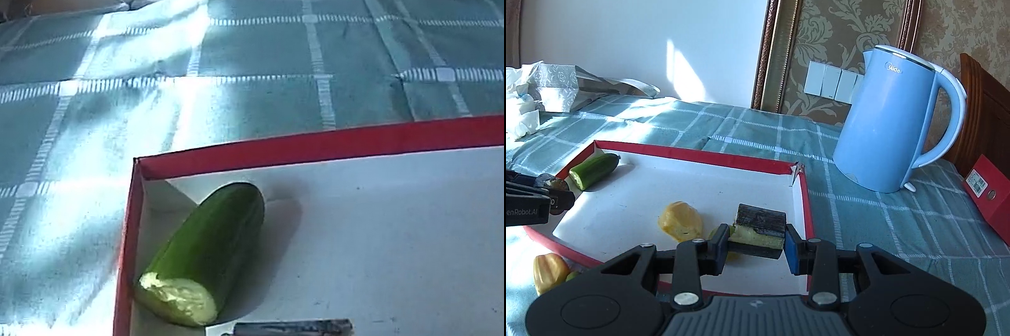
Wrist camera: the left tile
**What's the actual width across the cut cucumber located at 204,256?**
~1.4in

**How far away does the cut cucumber located at 204,256 sit from the point where this was shot?**
~9.1in

